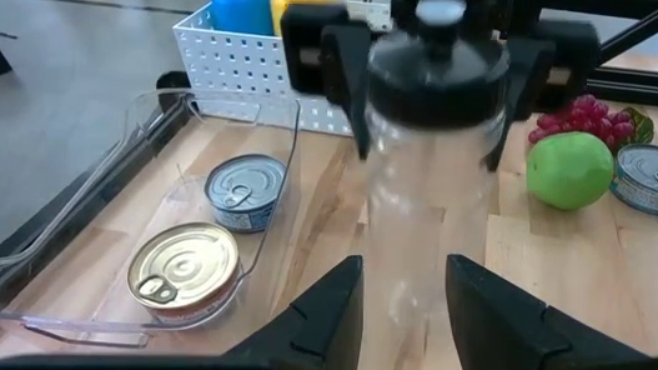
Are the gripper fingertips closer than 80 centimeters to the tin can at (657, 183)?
Yep.

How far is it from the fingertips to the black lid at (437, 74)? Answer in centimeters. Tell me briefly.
My estimate: 9.0 centimeters.

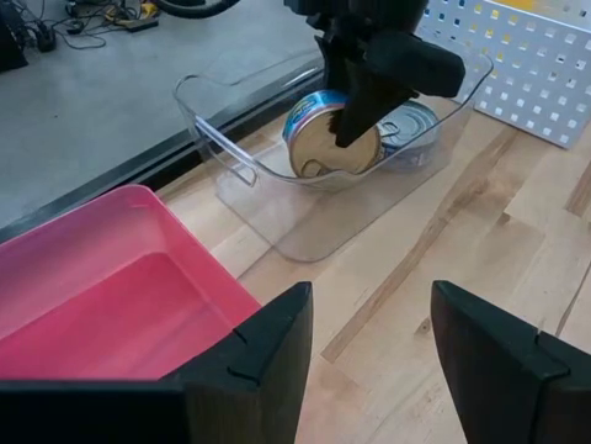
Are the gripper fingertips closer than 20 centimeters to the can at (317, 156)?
Nope.

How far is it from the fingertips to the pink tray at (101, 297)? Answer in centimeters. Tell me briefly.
My estimate: 28.1 centimeters.

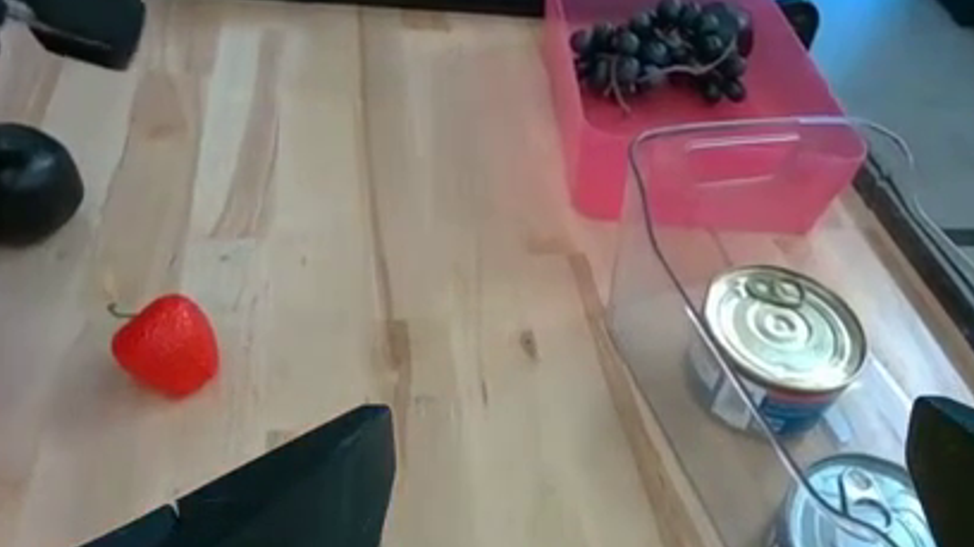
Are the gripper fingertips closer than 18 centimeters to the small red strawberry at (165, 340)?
Nope.

